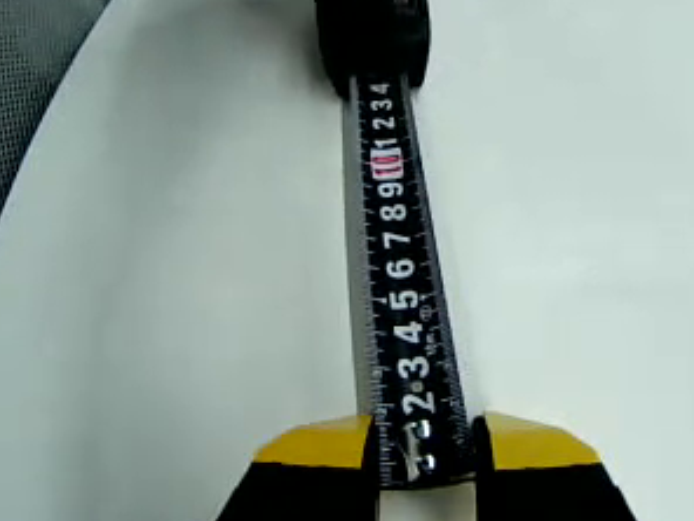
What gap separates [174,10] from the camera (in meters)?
0.256

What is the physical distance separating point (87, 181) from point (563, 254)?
18.8 centimetres

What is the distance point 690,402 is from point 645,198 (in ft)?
0.246

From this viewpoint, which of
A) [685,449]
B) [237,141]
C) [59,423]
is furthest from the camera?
[237,141]

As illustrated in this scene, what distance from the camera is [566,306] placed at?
5.48 inches

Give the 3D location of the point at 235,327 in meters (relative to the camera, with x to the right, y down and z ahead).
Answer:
(-0.034, 0.021, 0.151)

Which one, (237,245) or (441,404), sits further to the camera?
(237,245)

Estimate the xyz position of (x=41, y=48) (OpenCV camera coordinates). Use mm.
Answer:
(-193, -118, 243)

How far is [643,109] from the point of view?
173 mm

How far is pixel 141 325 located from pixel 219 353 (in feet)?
0.101

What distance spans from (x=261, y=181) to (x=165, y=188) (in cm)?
4.0

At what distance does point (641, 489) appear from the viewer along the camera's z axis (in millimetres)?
109

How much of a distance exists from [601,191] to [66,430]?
0.653ft

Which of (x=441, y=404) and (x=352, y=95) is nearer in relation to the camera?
(x=441, y=404)

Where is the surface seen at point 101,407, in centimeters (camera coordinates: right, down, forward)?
(-7.9, 4.9, 14.2)

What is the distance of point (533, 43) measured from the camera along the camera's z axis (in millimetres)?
201

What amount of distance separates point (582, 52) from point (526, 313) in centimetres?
13.4

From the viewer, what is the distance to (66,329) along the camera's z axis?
0.158m

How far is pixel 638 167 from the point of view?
0.160 meters

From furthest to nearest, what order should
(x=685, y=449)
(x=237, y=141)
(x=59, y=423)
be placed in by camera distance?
(x=237, y=141)
(x=59, y=423)
(x=685, y=449)

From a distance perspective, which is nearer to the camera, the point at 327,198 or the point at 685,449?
the point at 685,449

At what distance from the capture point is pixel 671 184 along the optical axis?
0.154m

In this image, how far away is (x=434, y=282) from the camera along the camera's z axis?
141 millimetres
